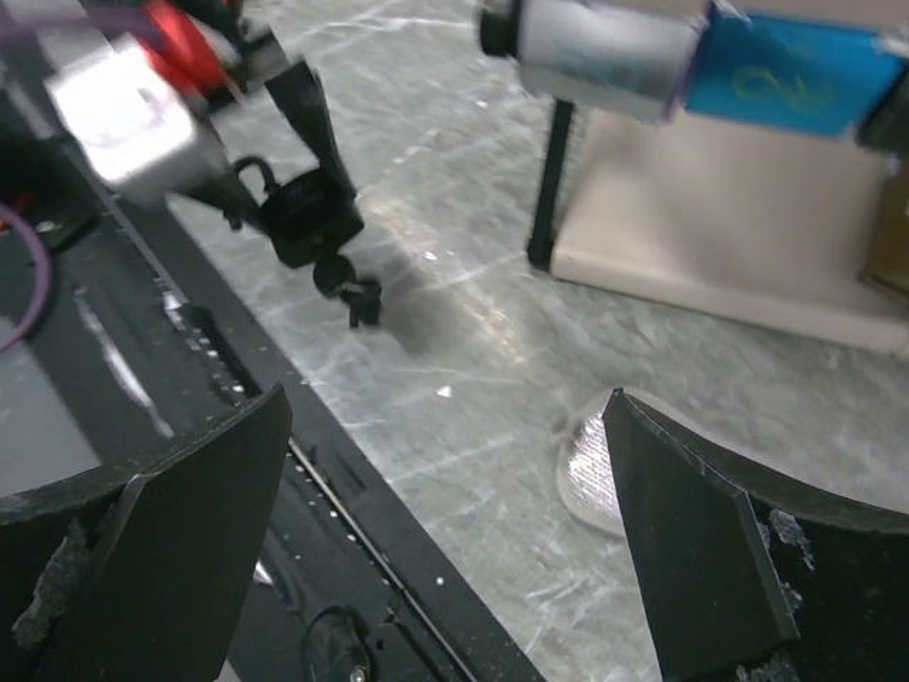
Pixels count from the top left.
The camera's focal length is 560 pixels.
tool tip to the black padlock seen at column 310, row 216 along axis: 19 centimetres
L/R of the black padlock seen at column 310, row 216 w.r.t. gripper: left
